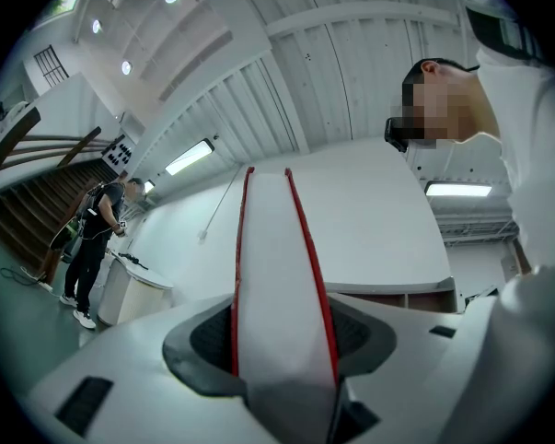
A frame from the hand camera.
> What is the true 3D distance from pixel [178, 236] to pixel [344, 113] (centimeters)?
Roughly 263.9 centimeters in a straight line.
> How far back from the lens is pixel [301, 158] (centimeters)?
It's roughly 153.7 centimeters from the lens.
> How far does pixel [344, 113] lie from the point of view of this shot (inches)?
About 46.8 inches.
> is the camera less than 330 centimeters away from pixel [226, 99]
yep
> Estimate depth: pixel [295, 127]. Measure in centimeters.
About 128.2 centimeters from the camera.
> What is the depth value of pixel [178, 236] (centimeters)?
About 177.6 centimeters.
